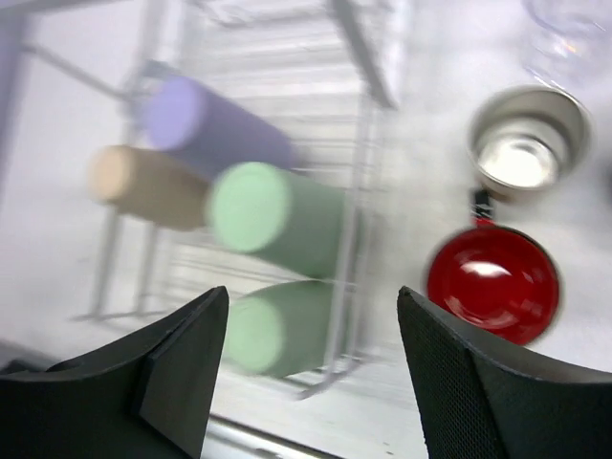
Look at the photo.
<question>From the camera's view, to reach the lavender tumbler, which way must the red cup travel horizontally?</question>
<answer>left</answer>
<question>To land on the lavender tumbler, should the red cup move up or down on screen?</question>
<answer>up</answer>
